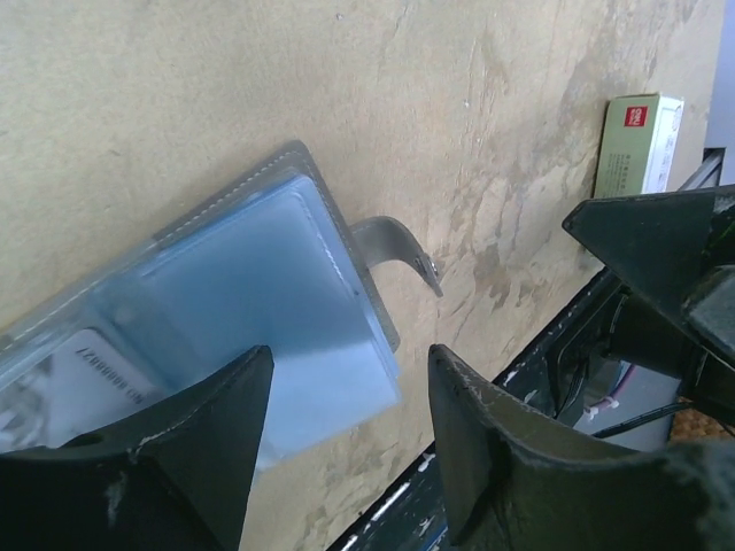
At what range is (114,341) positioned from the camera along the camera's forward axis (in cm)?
12.2

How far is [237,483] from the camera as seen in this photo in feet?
0.35

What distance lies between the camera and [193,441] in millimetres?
79

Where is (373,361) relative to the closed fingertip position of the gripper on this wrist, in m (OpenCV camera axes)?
(0.008, 0.006, 0.024)

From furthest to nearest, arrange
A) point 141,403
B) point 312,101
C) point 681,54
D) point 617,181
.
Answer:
point 681,54
point 617,181
point 312,101
point 141,403

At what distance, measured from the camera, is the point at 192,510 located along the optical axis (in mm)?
79

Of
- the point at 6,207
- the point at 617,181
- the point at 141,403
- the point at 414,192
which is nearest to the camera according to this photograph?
the point at 6,207

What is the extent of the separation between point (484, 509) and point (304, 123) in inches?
5.17

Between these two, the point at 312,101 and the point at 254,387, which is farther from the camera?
the point at 312,101

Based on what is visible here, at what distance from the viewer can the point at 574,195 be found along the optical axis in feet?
1.02

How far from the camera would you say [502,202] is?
0.25m

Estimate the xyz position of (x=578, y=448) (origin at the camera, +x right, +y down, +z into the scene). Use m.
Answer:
(0.031, 0.025, 0.067)

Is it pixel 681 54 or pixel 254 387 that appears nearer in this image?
pixel 254 387

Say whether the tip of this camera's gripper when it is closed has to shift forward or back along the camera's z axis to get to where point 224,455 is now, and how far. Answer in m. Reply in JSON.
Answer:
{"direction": "back", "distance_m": 0.052}

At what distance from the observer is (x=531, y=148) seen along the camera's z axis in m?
0.26

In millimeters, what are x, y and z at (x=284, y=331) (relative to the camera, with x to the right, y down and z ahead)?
(-30, 17, 150)

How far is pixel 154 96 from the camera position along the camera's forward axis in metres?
0.12

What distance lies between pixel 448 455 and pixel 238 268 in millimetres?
80

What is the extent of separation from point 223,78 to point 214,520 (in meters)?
0.12

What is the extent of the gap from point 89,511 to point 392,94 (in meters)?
0.17

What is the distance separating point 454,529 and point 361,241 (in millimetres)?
114

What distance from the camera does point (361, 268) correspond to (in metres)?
0.19

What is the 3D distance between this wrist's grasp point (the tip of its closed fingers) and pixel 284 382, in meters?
0.03

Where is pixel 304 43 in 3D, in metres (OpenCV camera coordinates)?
(-0.023, -0.080, 0.150)

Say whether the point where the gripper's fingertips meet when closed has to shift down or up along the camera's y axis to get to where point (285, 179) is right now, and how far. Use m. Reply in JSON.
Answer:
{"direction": "up", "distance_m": 0.056}

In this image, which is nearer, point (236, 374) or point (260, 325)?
point (236, 374)

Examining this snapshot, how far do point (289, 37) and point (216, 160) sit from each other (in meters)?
0.05
